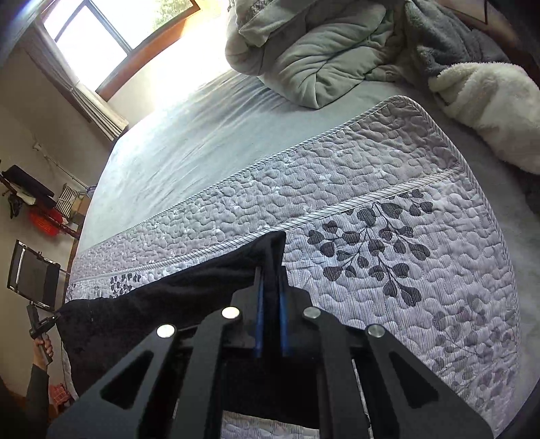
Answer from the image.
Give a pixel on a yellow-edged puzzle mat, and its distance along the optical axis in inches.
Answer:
There isn't a yellow-edged puzzle mat in this view.
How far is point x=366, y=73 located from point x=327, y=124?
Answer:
9.0 in
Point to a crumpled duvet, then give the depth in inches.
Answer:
x=320, y=56, 14.4 in
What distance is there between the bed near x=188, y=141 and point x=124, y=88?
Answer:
57.7 in
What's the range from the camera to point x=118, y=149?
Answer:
41.0 in
